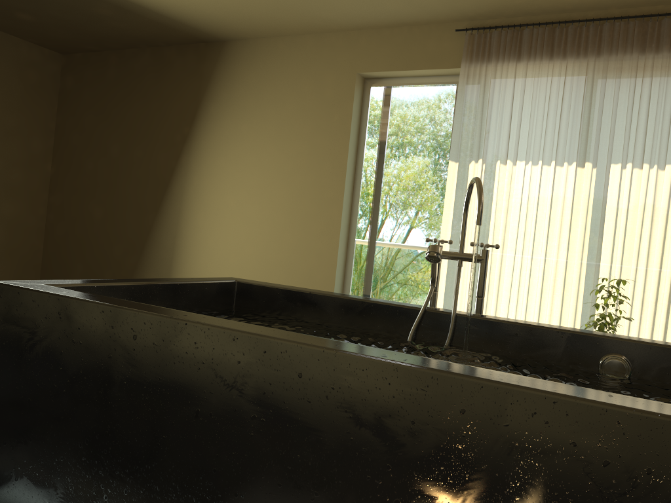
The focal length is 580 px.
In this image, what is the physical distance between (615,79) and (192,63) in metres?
3.63

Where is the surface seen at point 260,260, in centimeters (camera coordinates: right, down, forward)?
(-65, 15, 502)

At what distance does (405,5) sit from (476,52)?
0.61m

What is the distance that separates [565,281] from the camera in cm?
385

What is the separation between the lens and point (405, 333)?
2.06 meters

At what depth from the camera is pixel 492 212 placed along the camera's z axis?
4102mm

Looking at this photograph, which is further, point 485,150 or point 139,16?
point 139,16

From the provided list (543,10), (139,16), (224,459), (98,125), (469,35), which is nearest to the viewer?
(224,459)

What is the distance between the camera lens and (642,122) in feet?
12.1

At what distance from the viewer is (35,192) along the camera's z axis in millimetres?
6162

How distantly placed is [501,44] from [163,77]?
3217 millimetres

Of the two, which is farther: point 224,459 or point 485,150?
point 485,150

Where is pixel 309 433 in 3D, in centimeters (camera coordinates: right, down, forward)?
(-5, 37, 111)

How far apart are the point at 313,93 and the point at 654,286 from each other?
2920 millimetres

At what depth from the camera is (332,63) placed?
4775 millimetres

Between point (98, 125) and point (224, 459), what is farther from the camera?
point (98, 125)

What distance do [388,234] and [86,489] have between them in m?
3.50

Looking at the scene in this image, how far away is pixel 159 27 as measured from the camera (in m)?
5.09

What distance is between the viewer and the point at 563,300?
384cm

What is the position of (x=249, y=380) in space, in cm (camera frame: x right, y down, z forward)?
(-18, 28, 118)

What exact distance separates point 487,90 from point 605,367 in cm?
282

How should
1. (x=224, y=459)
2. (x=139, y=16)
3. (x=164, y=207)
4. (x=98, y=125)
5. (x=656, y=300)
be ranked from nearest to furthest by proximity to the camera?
1. (x=224, y=459)
2. (x=656, y=300)
3. (x=139, y=16)
4. (x=164, y=207)
5. (x=98, y=125)

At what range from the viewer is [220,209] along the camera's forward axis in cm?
523
